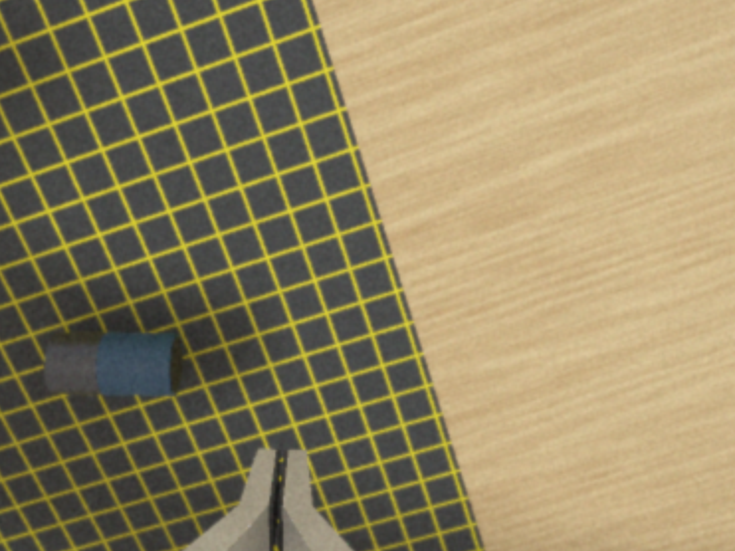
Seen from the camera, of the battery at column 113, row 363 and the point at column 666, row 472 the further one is the point at column 666, row 472.
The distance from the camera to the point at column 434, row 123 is 0.26 metres.
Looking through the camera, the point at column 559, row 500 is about 0.32 metres away.
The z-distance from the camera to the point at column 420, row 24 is 0.25 metres.
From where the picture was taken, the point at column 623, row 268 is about 0.28 metres away.
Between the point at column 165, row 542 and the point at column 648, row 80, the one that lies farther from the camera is the point at column 165, row 542.
